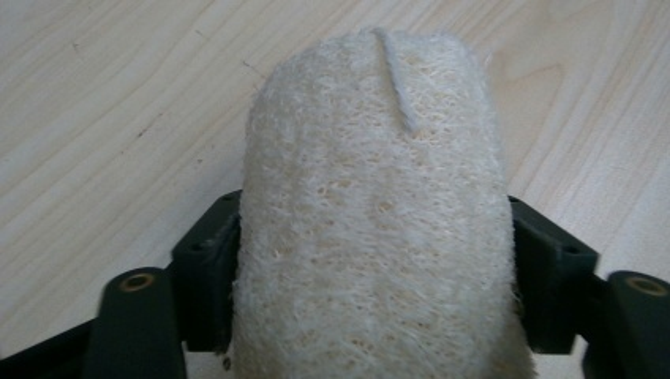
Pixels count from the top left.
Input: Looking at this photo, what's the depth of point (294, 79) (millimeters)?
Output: It's 63 mm away.
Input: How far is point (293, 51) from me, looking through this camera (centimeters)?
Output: It's about 14.1 cm away.
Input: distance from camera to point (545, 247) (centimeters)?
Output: 6.7 cm or so.
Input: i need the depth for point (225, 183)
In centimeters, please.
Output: Estimated at 12.6 cm.
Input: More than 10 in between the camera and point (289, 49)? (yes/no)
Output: no
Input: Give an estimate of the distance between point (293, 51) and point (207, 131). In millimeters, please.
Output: It's about 48 mm.
